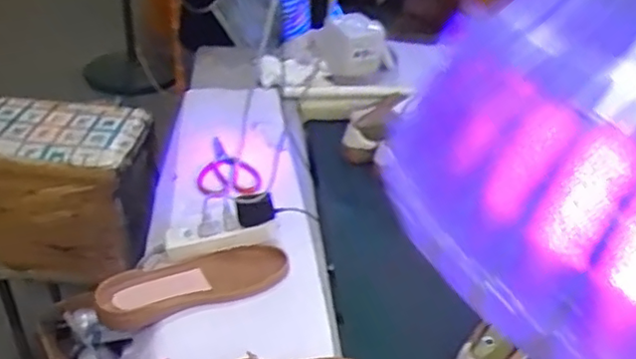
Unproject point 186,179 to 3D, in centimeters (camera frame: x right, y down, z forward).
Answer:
(-24.2, 0.2, 114.5)

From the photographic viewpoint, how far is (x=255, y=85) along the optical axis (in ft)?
4.737

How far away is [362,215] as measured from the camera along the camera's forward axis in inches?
48.21

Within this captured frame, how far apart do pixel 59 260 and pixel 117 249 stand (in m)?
0.150

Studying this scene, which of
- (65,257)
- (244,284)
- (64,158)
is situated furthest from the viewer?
(65,257)

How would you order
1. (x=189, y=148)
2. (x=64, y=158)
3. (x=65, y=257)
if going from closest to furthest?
(x=189, y=148) < (x=64, y=158) < (x=65, y=257)

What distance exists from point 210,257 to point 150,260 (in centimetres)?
9.1

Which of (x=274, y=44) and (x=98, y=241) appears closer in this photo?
(x=98, y=241)

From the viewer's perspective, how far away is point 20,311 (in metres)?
1.558

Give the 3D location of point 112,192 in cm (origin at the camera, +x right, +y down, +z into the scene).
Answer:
(-45.7, 3.1, 139.0)

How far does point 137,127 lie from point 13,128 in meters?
0.282

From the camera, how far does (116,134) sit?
1470 millimetres

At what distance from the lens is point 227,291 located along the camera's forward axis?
0.889 meters

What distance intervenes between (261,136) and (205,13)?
0.486 metres

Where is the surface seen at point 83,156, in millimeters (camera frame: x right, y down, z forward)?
(-519, -51, 1385)

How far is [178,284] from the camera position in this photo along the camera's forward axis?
890 mm

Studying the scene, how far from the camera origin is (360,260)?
1.137m

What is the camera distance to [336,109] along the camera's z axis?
144.8cm

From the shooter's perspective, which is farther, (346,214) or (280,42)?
(280,42)

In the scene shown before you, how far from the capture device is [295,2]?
5.095ft

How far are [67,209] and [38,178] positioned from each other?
9.4cm

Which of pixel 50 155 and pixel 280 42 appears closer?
pixel 50 155

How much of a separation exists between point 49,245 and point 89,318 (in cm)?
21.3
